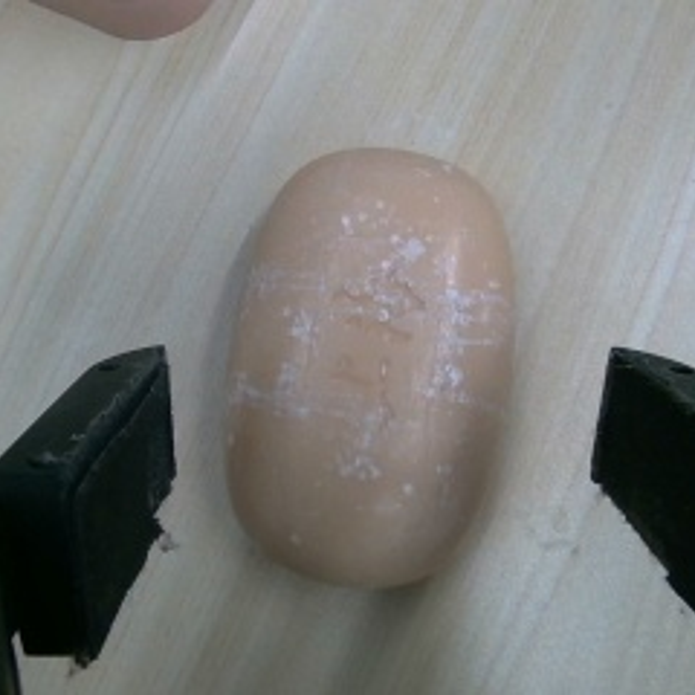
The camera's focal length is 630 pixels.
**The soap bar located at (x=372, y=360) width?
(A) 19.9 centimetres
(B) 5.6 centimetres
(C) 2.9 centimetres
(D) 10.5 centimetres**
B

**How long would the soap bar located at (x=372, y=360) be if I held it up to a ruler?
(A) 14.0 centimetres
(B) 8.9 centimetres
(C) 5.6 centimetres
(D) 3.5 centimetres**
B

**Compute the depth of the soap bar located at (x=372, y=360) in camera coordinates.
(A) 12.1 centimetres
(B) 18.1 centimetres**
A

